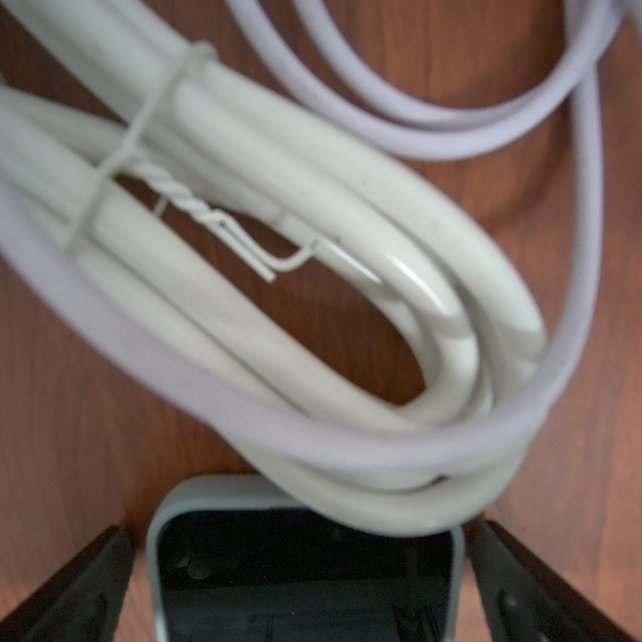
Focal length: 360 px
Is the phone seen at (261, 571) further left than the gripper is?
yes
